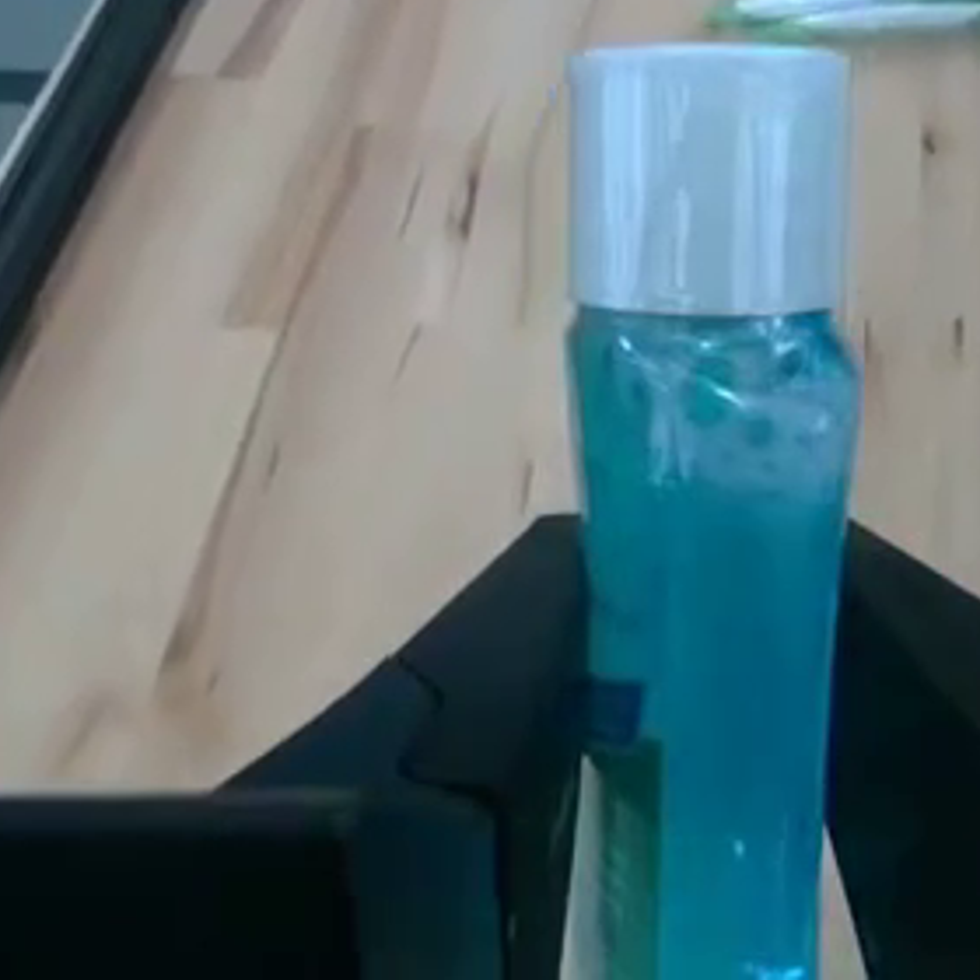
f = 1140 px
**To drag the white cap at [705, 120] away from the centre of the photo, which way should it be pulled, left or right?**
Right.

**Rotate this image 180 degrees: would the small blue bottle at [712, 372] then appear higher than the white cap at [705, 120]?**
Yes.

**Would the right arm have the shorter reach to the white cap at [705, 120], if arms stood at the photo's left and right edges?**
Yes.

